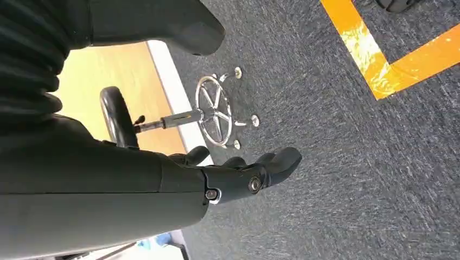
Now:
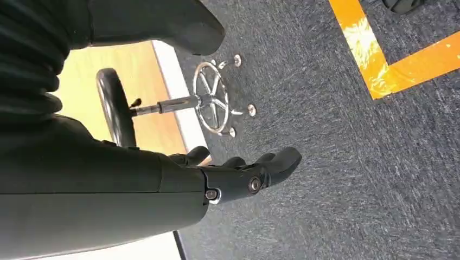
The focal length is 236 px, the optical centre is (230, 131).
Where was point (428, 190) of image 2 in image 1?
[445, 189]
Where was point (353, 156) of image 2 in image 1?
[362, 159]
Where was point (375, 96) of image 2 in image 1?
[379, 96]
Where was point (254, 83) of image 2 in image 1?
[255, 93]
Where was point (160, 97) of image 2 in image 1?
[163, 113]
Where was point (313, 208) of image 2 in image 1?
[325, 217]
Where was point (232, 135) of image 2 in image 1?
[237, 147]
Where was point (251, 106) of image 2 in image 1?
[254, 116]
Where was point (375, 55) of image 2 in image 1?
[375, 56]
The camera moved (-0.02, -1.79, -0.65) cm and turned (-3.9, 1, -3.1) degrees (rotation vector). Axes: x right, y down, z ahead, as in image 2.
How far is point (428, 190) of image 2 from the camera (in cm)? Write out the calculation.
In image 1: (445, 189)
Lens distortion: small
Without the rotation = (445, 189) rotated by (3.9, -1, 3.1) degrees = (431, 182)
Parallax in y = 182 - 190 = -8 px, too small to triangulate
Depth ≈ 52.6 cm
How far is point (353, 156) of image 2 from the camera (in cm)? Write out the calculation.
In image 1: (362, 159)
Lens distortion: small
Without the rotation = (362, 159) rotated by (3.9, -1, 3.1) degrees = (355, 149)
Parallax in y = 149 - 156 = -7 px, too small to triangulate
Depth ≈ 65.0 cm
